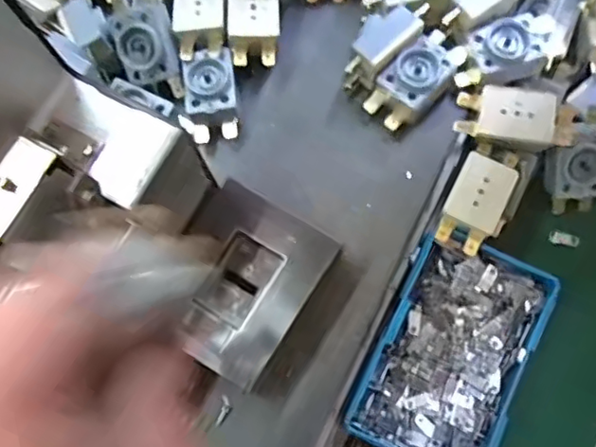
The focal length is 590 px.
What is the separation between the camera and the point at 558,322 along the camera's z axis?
1.076 feet

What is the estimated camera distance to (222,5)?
0.321m

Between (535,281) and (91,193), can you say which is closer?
(91,193)

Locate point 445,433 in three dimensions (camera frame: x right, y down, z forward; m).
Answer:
(0.074, 0.105, 0.295)

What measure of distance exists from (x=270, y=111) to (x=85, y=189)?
0.437 ft

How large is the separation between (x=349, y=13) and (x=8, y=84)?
18.7cm

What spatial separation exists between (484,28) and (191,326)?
214mm

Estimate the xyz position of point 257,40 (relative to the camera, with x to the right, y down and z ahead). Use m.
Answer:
(-0.022, -0.098, 0.316)

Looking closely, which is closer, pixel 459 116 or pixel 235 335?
pixel 235 335

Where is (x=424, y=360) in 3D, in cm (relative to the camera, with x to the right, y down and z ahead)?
(6.5, 7.1, 30.6)

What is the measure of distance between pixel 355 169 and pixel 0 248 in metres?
0.178

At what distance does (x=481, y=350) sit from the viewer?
30.6 cm

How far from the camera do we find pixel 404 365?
0.306 metres

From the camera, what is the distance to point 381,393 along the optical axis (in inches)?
11.75

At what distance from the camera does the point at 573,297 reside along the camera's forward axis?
329 mm

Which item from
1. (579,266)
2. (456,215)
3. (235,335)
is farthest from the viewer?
(579,266)

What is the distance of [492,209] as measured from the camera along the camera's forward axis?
0.298m

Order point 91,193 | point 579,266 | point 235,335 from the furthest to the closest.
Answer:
point 579,266
point 235,335
point 91,193

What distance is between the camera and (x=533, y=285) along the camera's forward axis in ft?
1.001

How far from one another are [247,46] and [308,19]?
0.046 meters

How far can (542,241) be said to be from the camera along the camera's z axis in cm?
33.4

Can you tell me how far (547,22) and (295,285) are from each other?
0.642 feet
